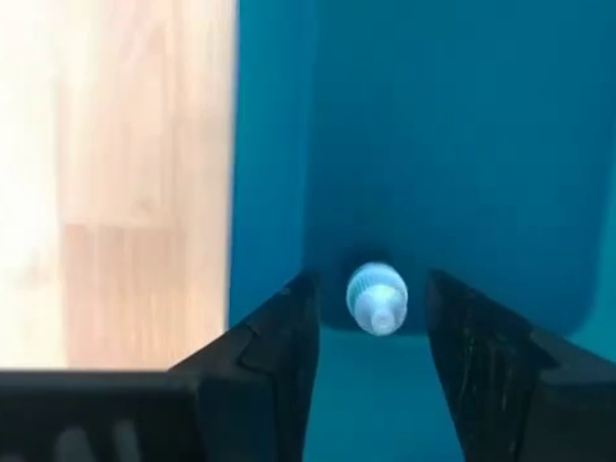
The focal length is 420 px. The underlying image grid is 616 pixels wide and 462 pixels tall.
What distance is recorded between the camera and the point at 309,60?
142 millimetres

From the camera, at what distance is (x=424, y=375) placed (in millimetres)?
154

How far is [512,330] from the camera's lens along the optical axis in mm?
71

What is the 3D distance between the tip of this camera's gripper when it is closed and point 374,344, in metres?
0.052

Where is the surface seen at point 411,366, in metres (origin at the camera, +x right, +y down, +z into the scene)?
(0.039, 0.051, 0.154)

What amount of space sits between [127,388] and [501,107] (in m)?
0.143

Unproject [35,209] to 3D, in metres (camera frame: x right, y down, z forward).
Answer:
(-0.099, -0.008, 0.157)

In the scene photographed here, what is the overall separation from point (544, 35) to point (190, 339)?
6.51 inches

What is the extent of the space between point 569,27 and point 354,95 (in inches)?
2.95

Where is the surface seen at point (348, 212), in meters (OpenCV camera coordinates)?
(0.015, -0.007, 0.148)

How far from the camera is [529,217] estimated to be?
143 millimetres

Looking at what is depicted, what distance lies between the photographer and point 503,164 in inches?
5.55

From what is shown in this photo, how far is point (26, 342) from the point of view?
16.5cm

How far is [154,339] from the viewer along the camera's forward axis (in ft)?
0.527

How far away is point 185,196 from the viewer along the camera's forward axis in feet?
0.499

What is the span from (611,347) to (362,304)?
10.8 centimetres

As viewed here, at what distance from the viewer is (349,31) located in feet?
0.457

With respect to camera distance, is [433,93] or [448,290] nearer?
[448,290]

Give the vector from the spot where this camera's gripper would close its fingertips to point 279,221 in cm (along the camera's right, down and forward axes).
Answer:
(-2.7, -2.2, 4.2)

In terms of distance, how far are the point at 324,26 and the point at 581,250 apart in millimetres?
120

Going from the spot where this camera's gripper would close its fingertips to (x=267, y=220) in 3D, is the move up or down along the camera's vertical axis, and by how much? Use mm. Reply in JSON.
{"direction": "up", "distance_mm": 23}

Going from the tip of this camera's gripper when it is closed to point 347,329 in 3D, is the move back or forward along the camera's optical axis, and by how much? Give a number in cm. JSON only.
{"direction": "forward", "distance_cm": 4.6}

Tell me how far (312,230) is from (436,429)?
0.091 m

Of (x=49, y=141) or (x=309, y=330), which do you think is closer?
(x=309, y=330)

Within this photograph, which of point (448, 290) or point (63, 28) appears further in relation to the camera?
point (63, 28)
